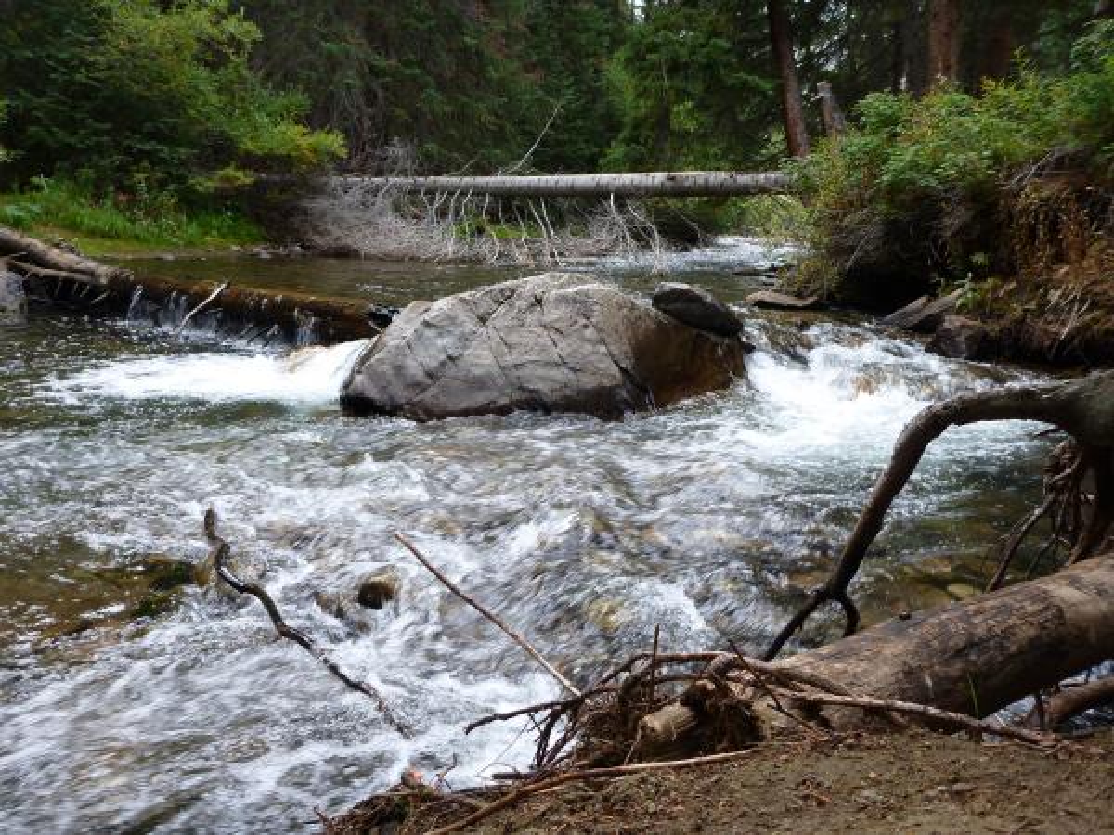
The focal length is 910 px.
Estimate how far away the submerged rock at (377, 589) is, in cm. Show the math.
Opposite edges: (357, 588), (400, 588)
Actual size ≈ 22.1 cm
Apparent size = 400 - 357 = 43 px
Depth = focal length · actual size / apparent size = 910 · 22.1 / 43 = 467.7 cm
